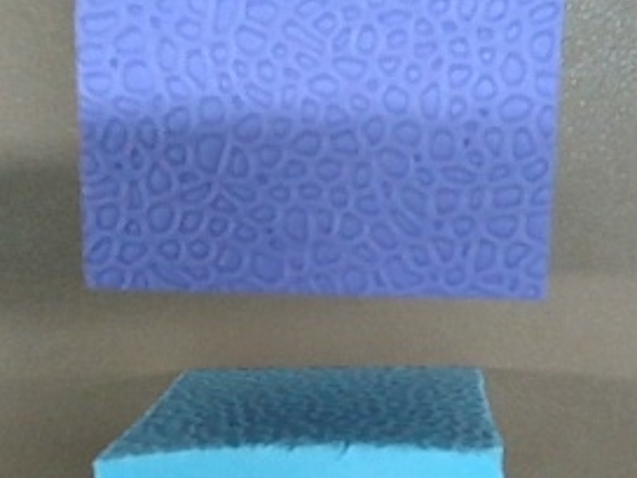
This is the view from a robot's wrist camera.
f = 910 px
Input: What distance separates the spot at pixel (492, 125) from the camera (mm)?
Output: approx. 107 mm
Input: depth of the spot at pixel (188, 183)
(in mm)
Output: approx. 109 mm
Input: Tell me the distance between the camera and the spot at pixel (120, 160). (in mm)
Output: approx. 109 mm
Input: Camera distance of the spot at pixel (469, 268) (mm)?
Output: approx. 111 mm
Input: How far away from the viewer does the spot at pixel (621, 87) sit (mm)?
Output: approx. 161 mm
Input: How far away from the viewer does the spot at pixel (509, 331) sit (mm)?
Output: approx. 168 mm
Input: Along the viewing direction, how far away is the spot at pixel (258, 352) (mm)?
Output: approx. 172 mm
